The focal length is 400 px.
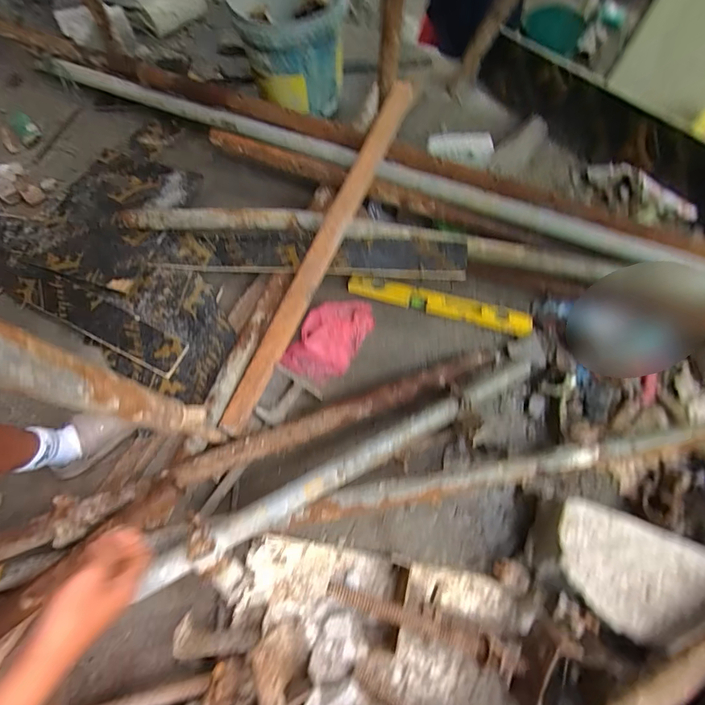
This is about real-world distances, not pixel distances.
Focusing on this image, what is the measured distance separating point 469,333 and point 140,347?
824 millimetres

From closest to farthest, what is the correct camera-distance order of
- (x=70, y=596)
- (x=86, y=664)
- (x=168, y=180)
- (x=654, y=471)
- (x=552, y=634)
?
(x=70, y=596), (x=552, y=634), (x=86, y=664), (x=654, y=471), (x=168, y=180)

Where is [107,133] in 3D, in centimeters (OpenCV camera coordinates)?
(-77.7, -69.2, 126.0)

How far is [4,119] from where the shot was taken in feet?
4.025

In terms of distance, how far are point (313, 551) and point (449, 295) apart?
69.8cm

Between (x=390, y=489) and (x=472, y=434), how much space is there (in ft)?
0.642

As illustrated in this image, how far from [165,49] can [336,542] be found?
1598mm

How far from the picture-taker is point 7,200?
3.768 feet

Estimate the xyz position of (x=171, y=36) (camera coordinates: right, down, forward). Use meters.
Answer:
(-0.610, -1.069, 1.344)

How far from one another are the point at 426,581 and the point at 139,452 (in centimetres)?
68.3

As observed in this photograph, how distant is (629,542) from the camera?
73.1 cm

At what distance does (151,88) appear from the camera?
3.839ft

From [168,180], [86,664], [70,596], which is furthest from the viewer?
[168,180]

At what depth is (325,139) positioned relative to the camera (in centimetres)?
111.3

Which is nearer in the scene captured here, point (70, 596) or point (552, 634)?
point (70, 596)

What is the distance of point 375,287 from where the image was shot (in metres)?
1.070

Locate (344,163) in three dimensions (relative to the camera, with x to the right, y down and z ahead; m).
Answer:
(-0.021, -0.492, 1.035)

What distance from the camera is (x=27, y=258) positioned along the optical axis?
106.7 centimetres

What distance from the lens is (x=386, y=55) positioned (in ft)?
3.012

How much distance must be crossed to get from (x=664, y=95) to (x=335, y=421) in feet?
4.344

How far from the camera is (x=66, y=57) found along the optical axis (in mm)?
1193

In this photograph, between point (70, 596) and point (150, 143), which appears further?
point (150, 143)

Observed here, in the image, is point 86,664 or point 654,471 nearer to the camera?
point 86,664
